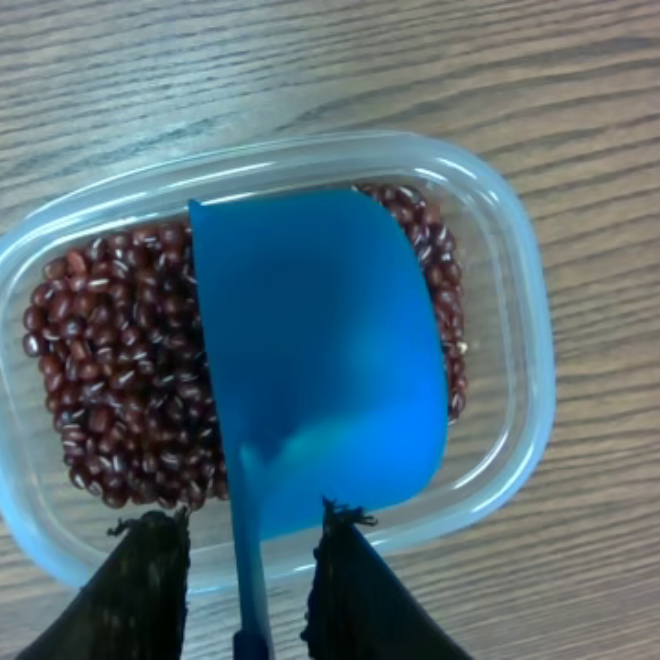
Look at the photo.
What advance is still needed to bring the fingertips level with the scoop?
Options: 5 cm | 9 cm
5 cm
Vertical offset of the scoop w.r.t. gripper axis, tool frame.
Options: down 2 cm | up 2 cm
up 2 cm
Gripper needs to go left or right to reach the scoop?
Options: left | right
right
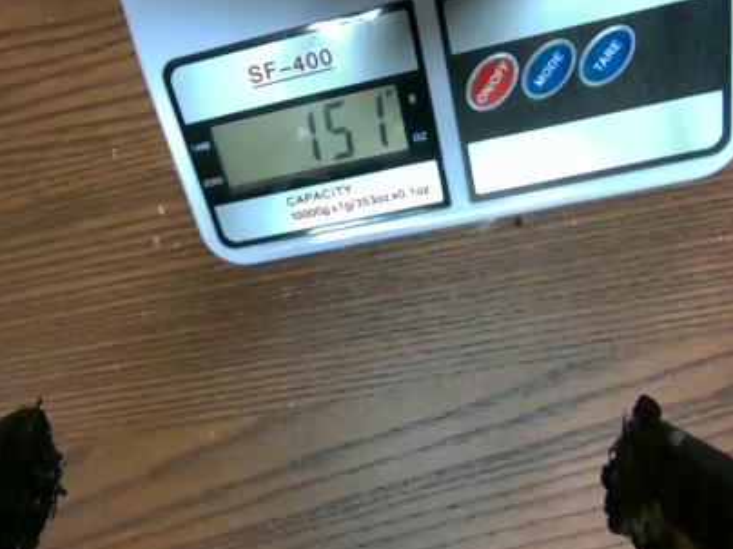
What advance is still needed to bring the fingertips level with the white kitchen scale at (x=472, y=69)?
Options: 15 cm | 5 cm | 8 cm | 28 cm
8 cm
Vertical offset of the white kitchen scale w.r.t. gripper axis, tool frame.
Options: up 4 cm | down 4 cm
up 4 cm
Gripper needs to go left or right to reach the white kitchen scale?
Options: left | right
right
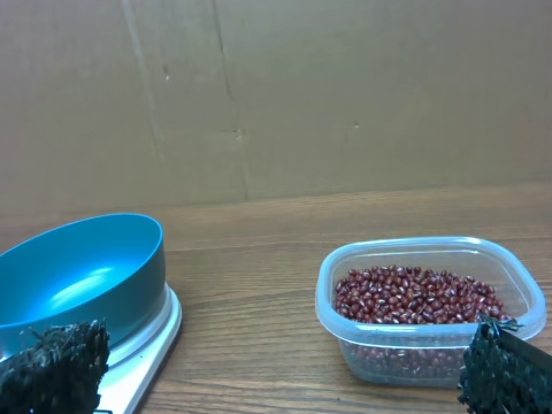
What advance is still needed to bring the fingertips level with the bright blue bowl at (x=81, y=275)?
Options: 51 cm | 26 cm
26 cm
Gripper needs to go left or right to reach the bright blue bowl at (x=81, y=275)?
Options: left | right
left
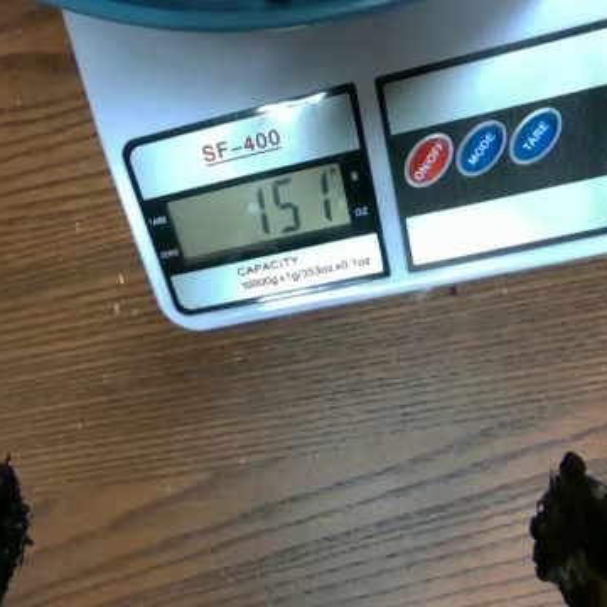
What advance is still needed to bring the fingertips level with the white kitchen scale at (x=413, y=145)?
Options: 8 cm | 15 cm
8 cm
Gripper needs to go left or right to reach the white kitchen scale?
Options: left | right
right
